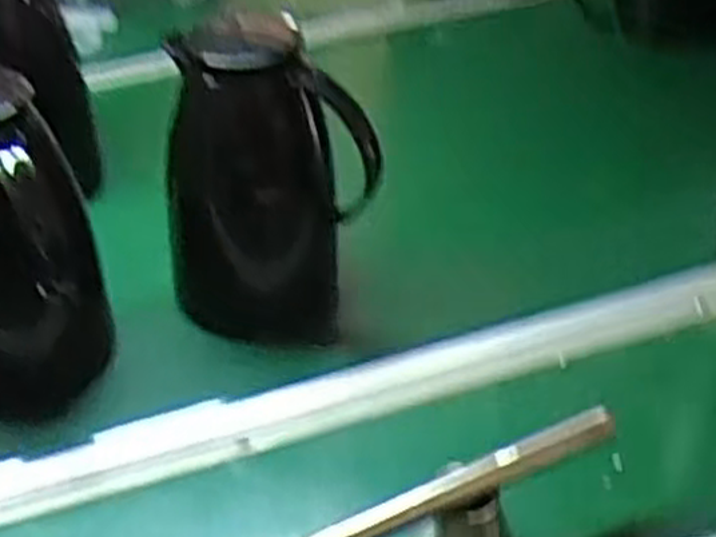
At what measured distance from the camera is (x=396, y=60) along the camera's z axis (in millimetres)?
1228

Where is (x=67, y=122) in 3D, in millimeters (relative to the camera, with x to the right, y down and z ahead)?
(-265, -134, 939)

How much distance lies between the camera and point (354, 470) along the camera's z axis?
71.8cm

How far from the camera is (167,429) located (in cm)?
68.9

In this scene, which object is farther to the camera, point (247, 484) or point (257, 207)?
point (257, 207)

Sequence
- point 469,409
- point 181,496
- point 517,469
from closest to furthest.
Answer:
point 517,469 < point 181,496 < point 469,409

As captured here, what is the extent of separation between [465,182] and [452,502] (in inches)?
38.37

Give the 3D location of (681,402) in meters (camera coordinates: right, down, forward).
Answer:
(0.241, 0.101, 0.800)

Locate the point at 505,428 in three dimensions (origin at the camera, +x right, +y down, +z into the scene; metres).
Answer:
(0.108, 0.117, 0.772)

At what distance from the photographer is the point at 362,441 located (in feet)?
2.354

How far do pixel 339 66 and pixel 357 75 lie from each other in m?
0.028

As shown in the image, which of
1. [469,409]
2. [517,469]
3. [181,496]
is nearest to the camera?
[517,469]

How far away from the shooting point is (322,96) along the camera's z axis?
71.4 centimetres

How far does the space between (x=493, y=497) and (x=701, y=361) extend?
0.268 meters

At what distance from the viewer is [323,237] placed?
831 mm

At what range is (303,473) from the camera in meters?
0.701

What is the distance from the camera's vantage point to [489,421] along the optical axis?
76.3 centimetres

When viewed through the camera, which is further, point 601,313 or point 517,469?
point 601,313

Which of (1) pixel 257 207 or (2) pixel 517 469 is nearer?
(2) pixel 517 469

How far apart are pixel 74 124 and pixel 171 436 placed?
378 mm

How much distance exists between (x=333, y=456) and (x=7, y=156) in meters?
0.293

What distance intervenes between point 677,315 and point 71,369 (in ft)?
1.477

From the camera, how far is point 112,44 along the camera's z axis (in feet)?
3.939
